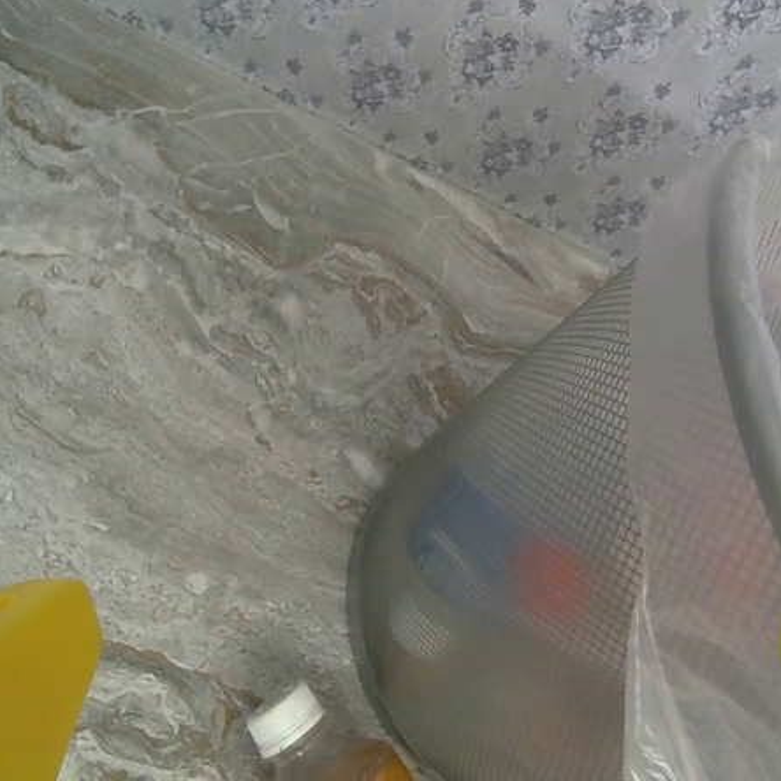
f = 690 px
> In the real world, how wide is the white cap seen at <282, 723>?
1.8 cm.
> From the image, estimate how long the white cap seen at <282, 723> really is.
2.9 cm.
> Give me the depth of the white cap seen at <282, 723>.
28.7 cm.
